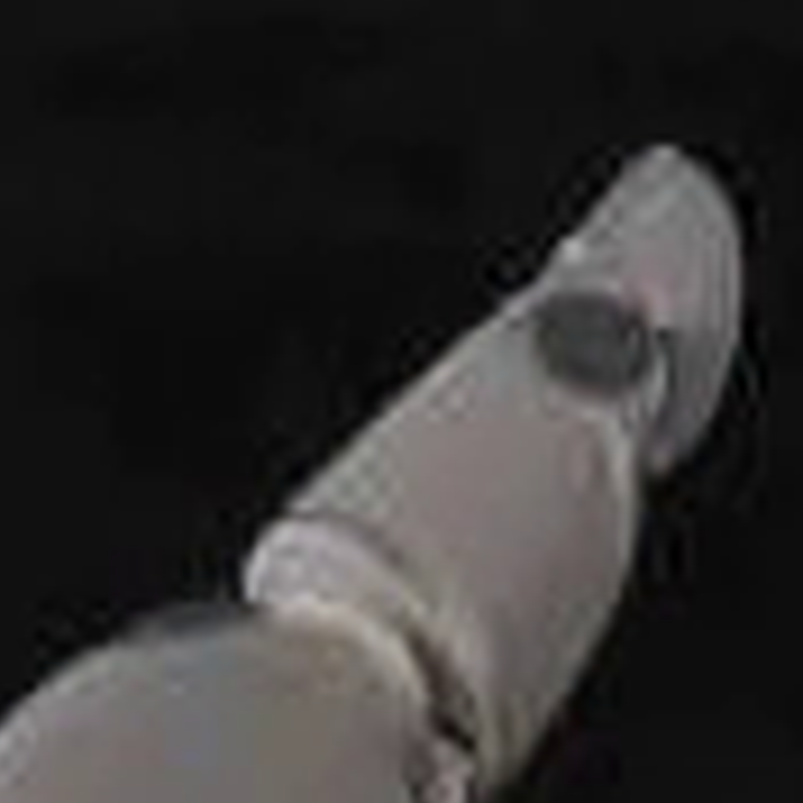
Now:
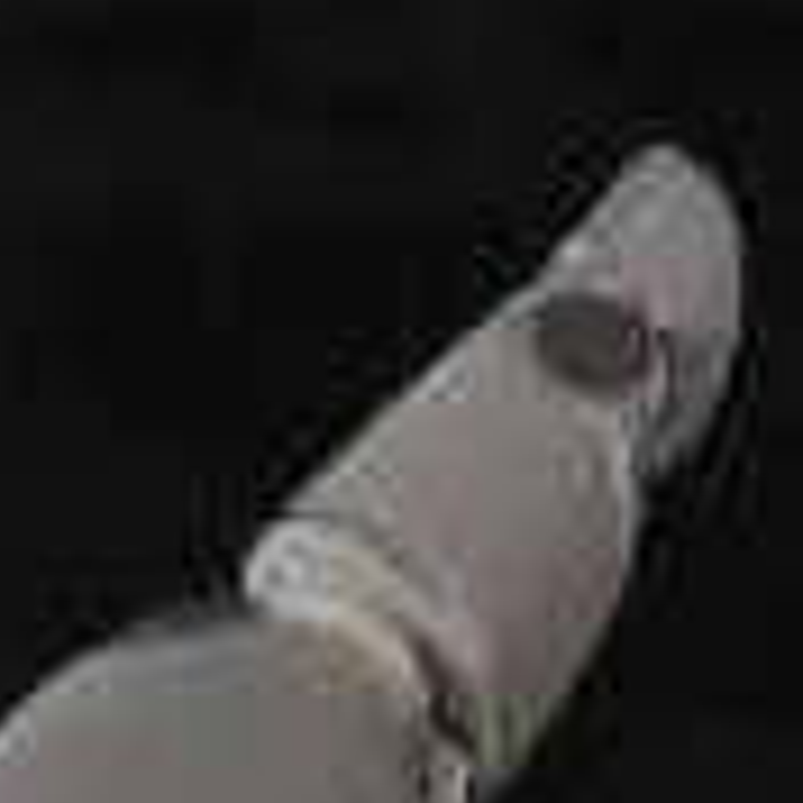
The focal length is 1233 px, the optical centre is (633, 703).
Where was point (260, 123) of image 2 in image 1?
[273, 161]
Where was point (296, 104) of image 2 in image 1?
[310, 143]
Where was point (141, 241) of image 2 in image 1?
[154, 278]
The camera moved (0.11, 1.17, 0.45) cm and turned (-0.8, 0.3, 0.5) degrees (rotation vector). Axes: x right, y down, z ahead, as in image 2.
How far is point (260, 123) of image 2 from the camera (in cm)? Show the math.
Same point in image 1: (273, 161)
Lens distortion: too large to triangulate
Depth by eye ≈ 85.1 cm
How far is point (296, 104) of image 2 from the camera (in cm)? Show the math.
Same point in image 1: (310, 143)
Lens distortion: too large to triangulate
Depth by eye ≈ 84.9 cm
